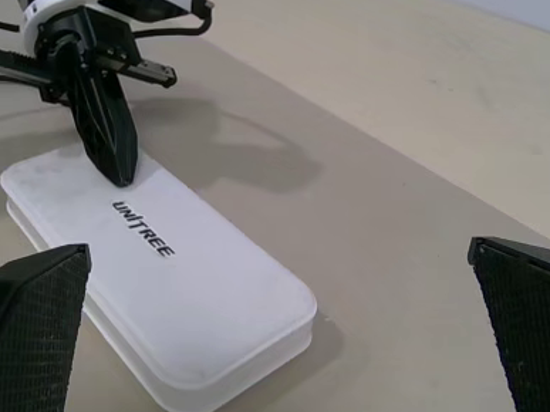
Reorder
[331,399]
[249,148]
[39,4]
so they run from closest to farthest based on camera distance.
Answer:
[331,399] < [39,4] < [249,148]

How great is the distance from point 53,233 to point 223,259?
3.64 inches

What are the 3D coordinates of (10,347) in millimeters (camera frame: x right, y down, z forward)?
(-32, 17, 66)

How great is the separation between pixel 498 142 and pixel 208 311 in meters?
0.332

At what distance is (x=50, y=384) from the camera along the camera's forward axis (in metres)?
0.079

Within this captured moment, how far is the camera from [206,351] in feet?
0.799

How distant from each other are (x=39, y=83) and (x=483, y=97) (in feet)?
1.361

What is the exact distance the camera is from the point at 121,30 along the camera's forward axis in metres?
0.340

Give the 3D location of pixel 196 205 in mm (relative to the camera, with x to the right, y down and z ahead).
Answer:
(-45, 0, 318)

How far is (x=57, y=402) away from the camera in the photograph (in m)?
0.082

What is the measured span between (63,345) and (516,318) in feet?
0.234

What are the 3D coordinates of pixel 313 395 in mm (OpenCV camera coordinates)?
(17, 86, 254)

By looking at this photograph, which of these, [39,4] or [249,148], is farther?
[249,148]

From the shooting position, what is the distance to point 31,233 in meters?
0.304

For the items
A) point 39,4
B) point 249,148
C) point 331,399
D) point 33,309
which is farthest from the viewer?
point 249,148

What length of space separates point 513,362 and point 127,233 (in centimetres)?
23.6

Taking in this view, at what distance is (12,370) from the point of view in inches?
2.60

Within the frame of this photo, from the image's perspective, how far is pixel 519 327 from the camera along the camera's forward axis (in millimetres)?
88

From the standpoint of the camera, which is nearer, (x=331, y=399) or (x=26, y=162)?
(x=331, y=399)

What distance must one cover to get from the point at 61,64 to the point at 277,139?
17.2cm

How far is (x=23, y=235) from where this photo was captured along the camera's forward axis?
1.057 feet

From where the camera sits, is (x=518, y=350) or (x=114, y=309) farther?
(x=114, y=309)

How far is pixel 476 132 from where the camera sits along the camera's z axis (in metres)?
0.499
